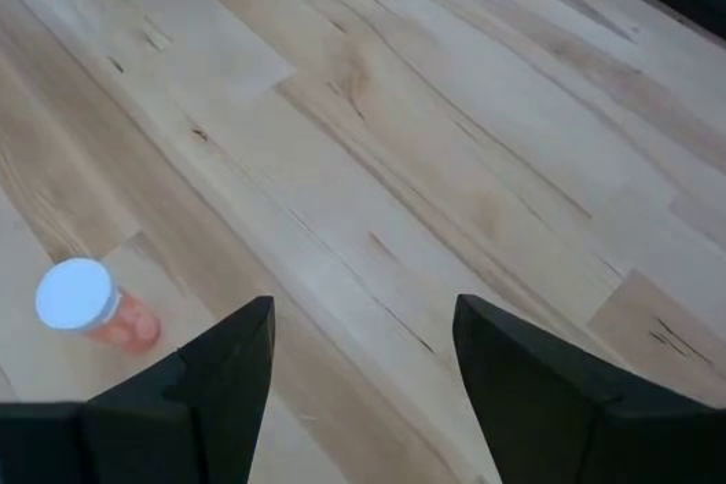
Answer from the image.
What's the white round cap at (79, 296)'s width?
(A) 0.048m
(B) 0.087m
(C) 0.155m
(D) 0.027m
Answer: D
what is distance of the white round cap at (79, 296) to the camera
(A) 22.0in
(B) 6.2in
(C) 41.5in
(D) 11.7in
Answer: B
